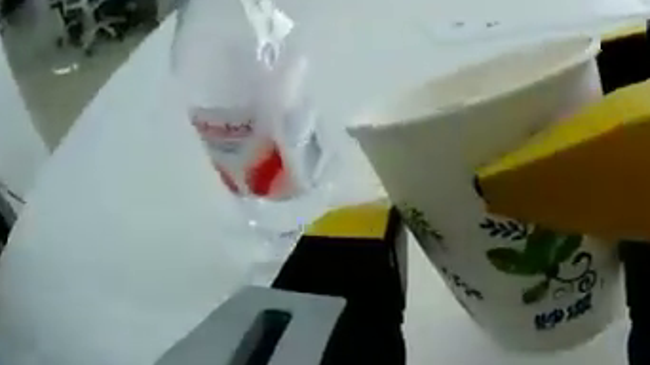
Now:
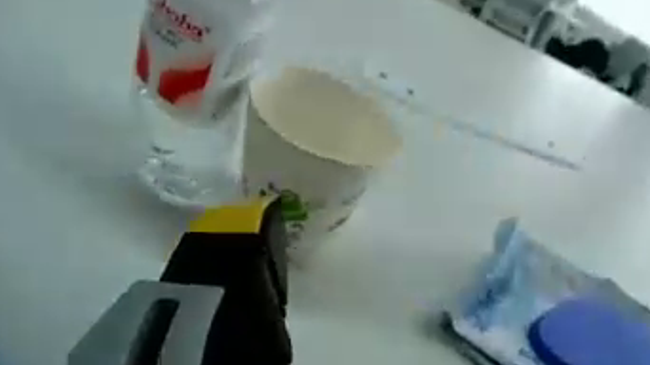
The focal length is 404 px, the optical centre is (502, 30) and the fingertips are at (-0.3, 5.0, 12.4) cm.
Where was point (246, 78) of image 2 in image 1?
[313, 132]
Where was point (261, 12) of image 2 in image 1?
[287, 70]
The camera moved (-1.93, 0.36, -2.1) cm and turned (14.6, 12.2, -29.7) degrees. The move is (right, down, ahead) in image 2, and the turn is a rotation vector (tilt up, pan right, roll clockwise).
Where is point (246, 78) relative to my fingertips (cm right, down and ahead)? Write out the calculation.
Same point in image 1: (313, 132)
Lens distortion: too large to triangulate
Depth by eye ≈ 14.5 cm
Right of the camera ≈ -10.9 cm
Down from the camera ≈ 2.1 cm
From the fingertips = (right, down, depth) - fingertips = (-10.9, 2.1, 14.5) - (-0.3, 5.0, 12.4) = (-10.6, -2.9, 2.1) cm
Is that point where the fingertips would close? no
